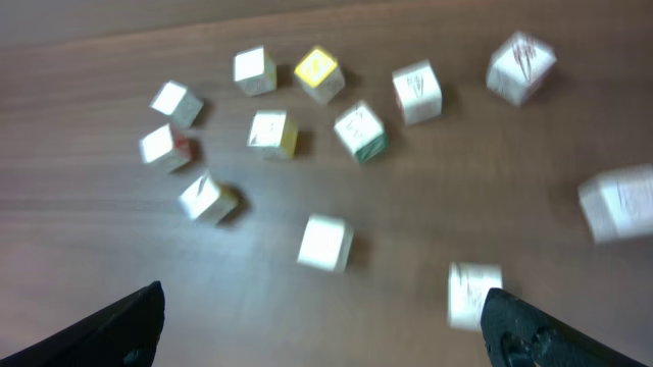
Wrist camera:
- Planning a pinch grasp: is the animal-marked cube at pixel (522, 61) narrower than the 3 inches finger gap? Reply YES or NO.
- YES
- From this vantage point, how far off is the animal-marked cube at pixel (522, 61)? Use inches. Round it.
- 9 inches or so.
